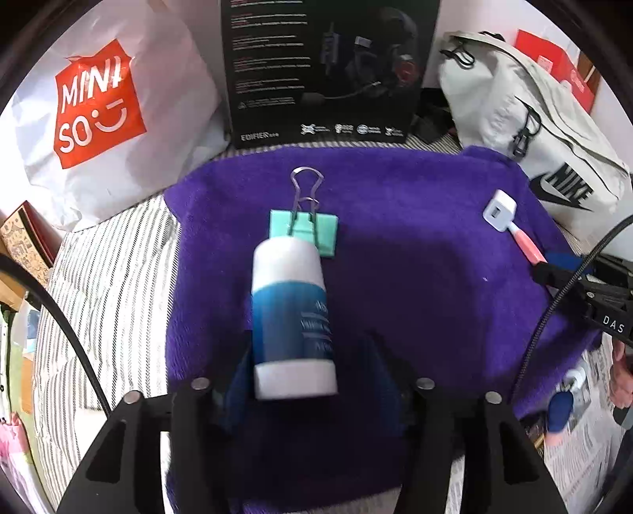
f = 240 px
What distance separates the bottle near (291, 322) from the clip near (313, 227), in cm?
roughly 6.9 cm

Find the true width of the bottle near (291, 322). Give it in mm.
roughly 33 mm

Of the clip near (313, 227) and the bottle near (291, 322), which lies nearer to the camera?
the bottle

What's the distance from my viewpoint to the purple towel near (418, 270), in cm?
roughly 15.3 cm

